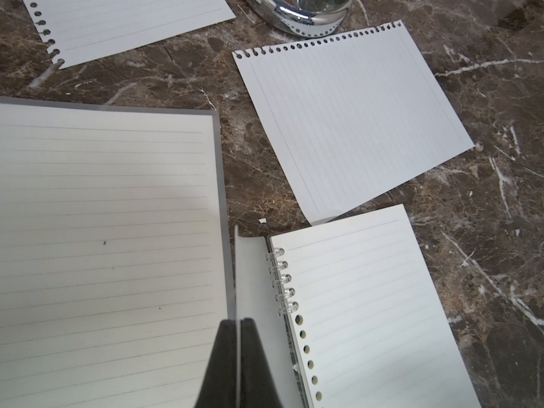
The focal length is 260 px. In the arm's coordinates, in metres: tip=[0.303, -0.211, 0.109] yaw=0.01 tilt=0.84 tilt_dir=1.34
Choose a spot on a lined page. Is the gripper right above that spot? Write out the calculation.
Lined page: at (381, 359)
Where the gripper would land: (201, 311)
Error right in the image ≈ 0.145 m
Error up in the image ≈ -0.036 m
Image right, in the arm's axes = (cos(yaw), sin(yaw)) = (cos(0.01), sin(0.01)) = (1.000, 0.010)
Image up, in the arm's axes = (-sin(yaw), cos(yaw)) = (-0.010, 1.000)
Move = error right × image right + error up × image up = 0.145 × (1.000, 0.010) + (-0.036) × (-0.010, 1.000) = (0.145, -0.035) m
New position = tip + move = (0.303, -0.211) + (0.145, -0.035) = (0.448, -0.246) m
Distance to move = √(0.145² + (-0.035)²) = 0.149 m
Lined up (within 0.02 m)? 0.149 ≥ 0.02, so no
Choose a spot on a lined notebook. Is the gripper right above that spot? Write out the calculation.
Lined notebook: at (70, 308)
Where the gripper would land: (201, 311)
Error right in the image ≈ -0.083 m
Error up in the image ≈ 0.003 m
Image right, in the arm's axes = (cos(yaw), sin(yaw)) = (cos(0.01), sin(0.01)) = (1.000, 0.010)
Image up, in the arm's axes = (-sin(yaw), cos(yaw)) = (-0.010, 1.000)
Move = error right × image right + error up × image up = -0.083 × (1.000, 0.010) + 0.003 × (-0.010, 1.000) = (-0.083, 0.002) m
New position = tip + move = (0.303, -0.211) + (-0.083, 0.002) = (0.220, -0.209) m
Distance to move = √((-0.083)² + 0.002²) = 0.083 m
Lined up (within 0.02 m)? 0.083 ≥ 0.02, so no
